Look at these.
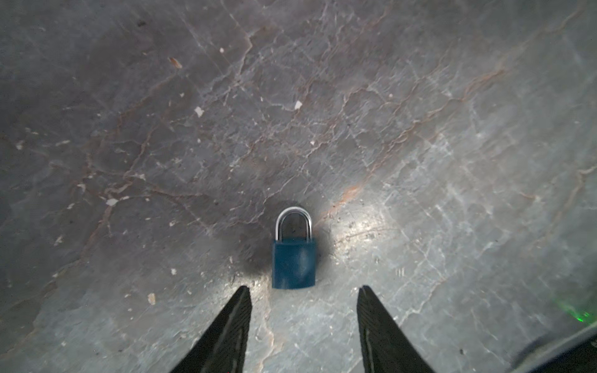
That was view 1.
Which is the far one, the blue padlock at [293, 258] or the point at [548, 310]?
Probably the point at [548, 310].
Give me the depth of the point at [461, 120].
I'd say 12.7 cm.
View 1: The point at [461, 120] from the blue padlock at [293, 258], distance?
My estimate is 12.6 cm.
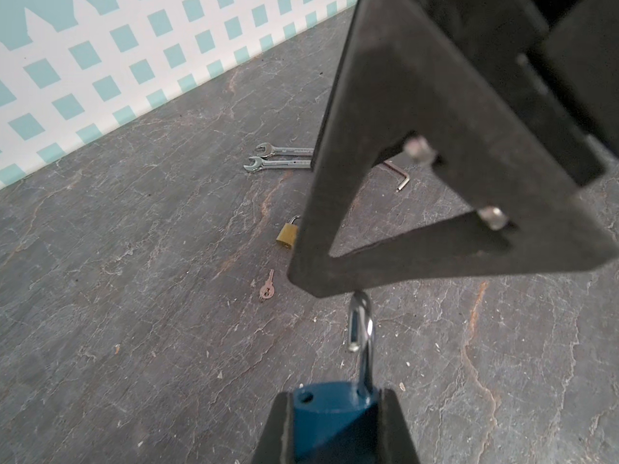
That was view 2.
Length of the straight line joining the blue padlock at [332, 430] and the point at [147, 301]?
Straight line: 32.5 cm.
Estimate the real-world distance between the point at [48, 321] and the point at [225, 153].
Looks like 27.3 cm.
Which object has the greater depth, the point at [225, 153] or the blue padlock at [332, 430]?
Probably the point at [225, 153].
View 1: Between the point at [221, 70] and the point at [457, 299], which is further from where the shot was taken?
Farther: the point at [457, 299]
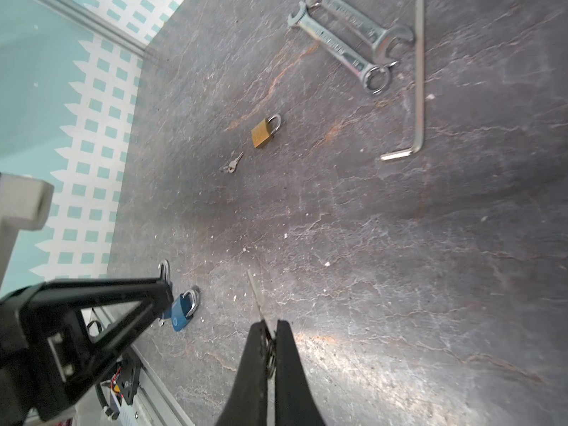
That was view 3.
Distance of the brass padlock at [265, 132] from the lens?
26.8 cm from the camera.
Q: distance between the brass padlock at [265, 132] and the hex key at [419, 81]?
About 15.2 cm, straight-line.
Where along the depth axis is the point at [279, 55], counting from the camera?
Depth: 28.4 cm.
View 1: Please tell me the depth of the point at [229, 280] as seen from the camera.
Somewhere near 12.1 cm.
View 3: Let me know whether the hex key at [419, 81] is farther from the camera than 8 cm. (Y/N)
Y.
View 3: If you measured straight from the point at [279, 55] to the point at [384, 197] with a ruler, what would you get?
Roughly 21.2 cm in a straight line.
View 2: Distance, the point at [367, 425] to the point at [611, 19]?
It's about 9.2 cm.
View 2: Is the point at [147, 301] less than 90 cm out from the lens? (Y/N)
Y.
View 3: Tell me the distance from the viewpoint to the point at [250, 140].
The depth is 30.0 cm.
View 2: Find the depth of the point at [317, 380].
About 29.2 cm from the camera.
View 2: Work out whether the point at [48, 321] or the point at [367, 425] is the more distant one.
I'd go with the point at [48, 321].
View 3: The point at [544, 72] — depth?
Around 13.9 cm.
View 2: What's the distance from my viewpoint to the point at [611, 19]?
I'd estimate 4.0 cm.
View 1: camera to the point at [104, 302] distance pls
Roughly 11.5 cm.
